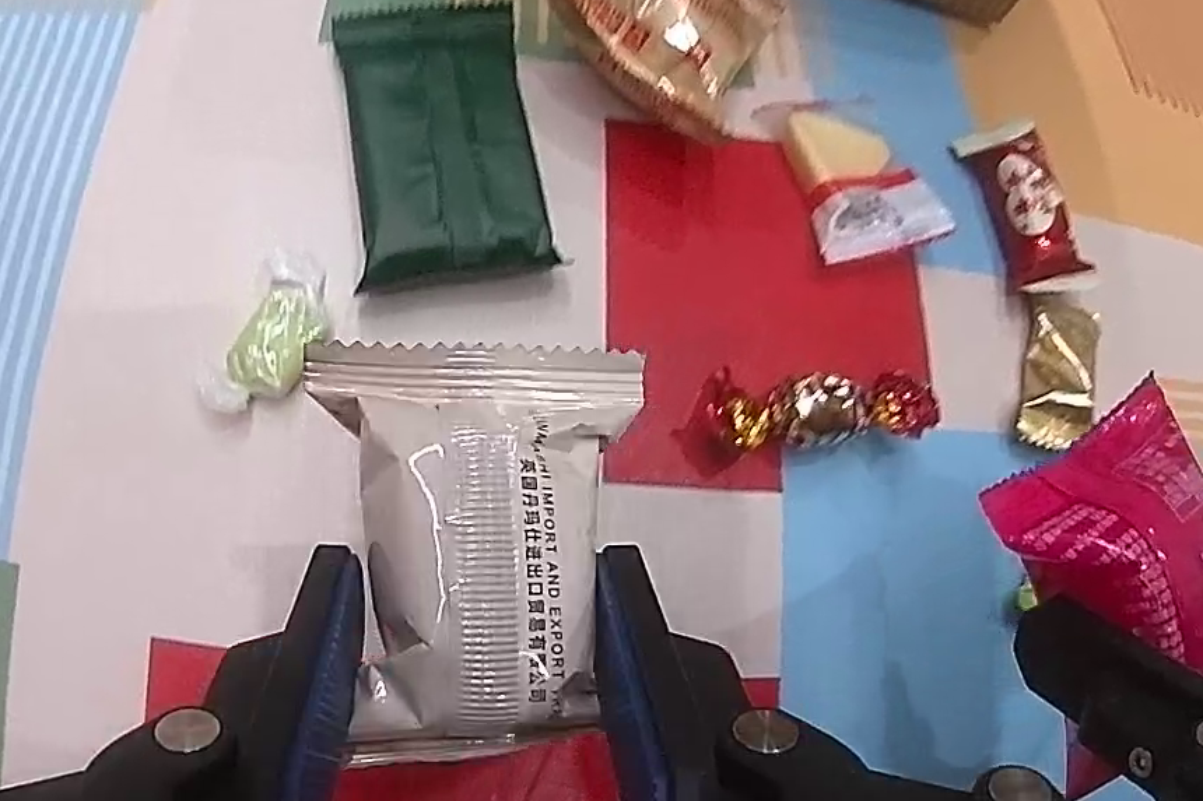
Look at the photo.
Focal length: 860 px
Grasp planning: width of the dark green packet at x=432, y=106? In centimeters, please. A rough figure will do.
5 cm
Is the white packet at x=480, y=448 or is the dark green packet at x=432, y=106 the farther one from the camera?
the dark green packet
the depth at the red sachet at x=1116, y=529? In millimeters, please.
106 mm
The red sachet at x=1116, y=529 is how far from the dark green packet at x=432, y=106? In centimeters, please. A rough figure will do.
19 cm
